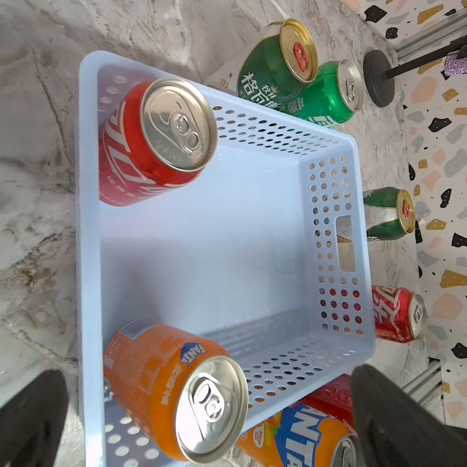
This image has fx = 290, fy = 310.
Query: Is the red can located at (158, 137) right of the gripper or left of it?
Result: Left.
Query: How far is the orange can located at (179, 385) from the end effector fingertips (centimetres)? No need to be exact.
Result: 8 centimetres.
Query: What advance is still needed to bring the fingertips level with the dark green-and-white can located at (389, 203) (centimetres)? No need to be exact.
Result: 27 centimetres.
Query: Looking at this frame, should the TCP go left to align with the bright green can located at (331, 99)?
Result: Nope.
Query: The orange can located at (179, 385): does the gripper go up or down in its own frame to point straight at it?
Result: Down.
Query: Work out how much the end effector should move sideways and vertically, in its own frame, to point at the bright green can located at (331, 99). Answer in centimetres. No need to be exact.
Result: Right 13 centimetres, then up 5 centimetres.
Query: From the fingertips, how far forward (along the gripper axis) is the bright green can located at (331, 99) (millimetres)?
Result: 264 millimetres.
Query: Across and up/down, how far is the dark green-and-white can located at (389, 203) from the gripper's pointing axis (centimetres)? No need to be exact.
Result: Right 22 centimetres, then down 6 centimetres.
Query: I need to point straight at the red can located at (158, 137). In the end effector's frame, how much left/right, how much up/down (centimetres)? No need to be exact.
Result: Left 3 centimetres, then up 5 centimetres.
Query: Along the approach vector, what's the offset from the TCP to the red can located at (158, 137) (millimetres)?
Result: 107 millimetres.
